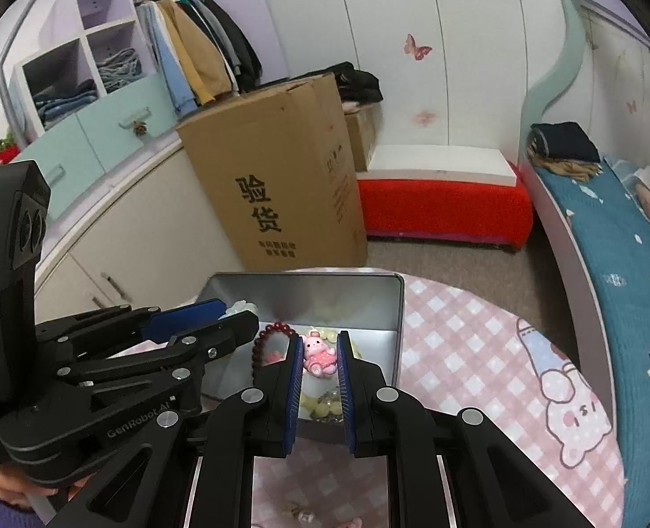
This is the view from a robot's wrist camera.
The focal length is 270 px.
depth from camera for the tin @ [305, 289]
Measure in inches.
It's about 7.6 inches away.
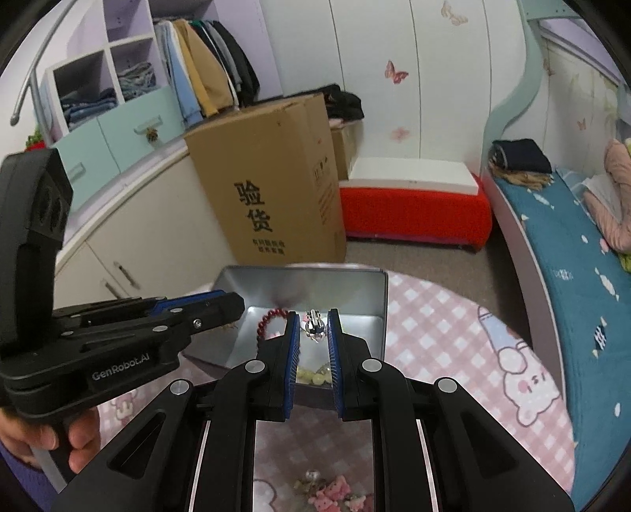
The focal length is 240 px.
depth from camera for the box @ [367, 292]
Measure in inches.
It's about 7.8 inches away.
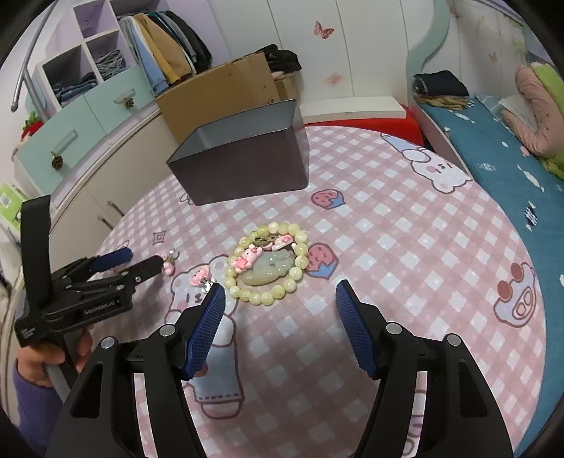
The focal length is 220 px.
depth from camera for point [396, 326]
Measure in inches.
It's about 2.9 inches away.
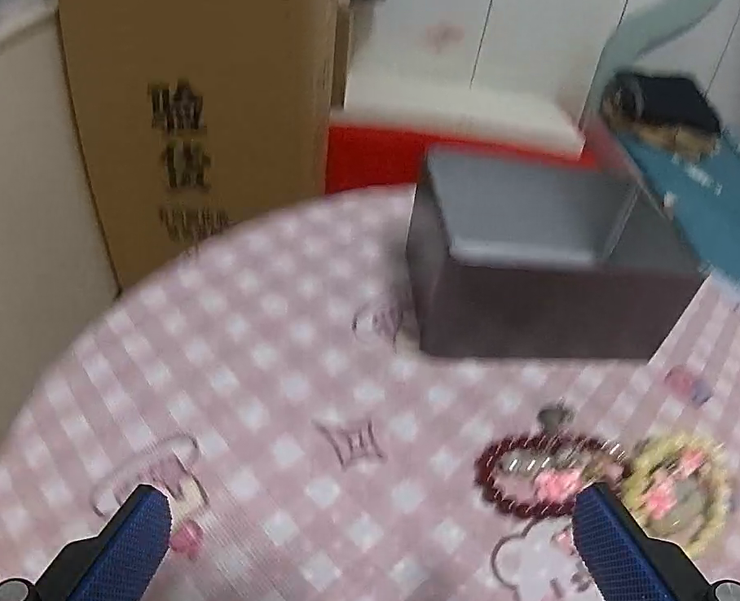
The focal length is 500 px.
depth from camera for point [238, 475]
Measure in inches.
It's about 7.8 inches away.
